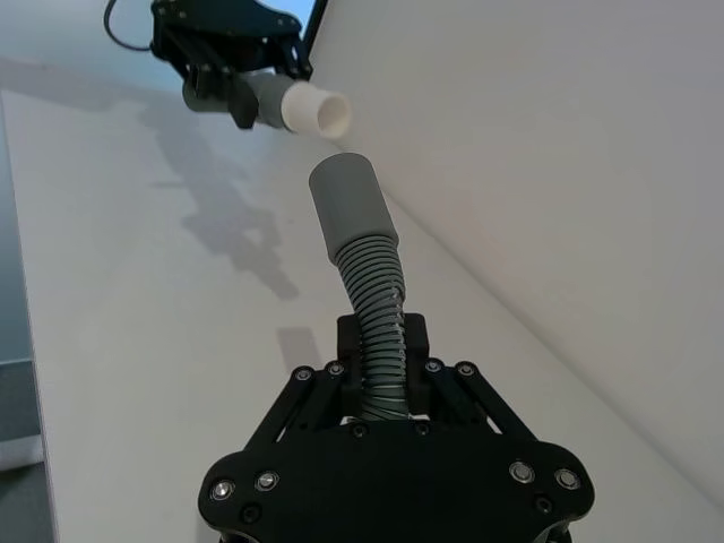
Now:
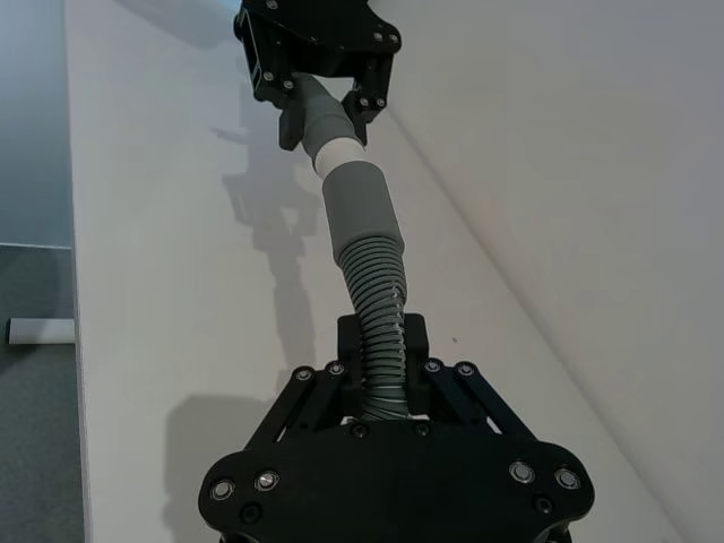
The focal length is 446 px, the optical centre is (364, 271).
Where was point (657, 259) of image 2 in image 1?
[635, 249]
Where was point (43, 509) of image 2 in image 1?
out of view
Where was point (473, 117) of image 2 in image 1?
[422, 151]
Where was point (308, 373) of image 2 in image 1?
on the gripper
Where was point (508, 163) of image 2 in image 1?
[466, 187]
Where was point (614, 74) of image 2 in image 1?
[545, 83]
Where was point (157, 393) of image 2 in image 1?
[135, 510]
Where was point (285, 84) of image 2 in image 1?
moved
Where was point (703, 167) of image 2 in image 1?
[652, 152]
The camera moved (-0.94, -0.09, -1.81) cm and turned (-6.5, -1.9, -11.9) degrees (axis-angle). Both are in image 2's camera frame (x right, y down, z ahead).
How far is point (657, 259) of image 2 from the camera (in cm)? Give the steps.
Same point in image 1: (635, 249)
Lens distortion: small
With the camera's turn undone = (635, 249) rotated by (6.5, 1.9, 11.9) degrees = (661, 257)
Shift in x = 661 - 657 = 4 px, too small to triangulate
Depth ≈ 43.7 cm
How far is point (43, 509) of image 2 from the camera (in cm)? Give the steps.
Same point in image 1: out of view, so can't triangulate
Depth ≈ 83.4 cm
